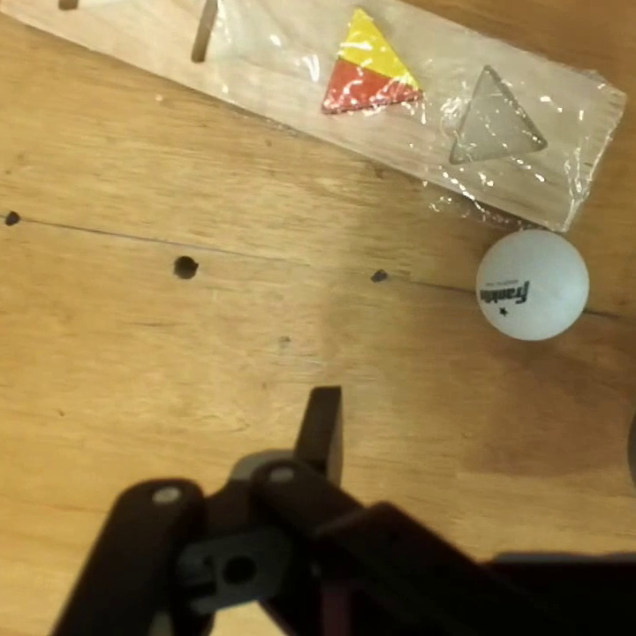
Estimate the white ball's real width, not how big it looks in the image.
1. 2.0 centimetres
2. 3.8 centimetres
2

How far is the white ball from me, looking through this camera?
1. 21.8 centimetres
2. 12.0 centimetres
1

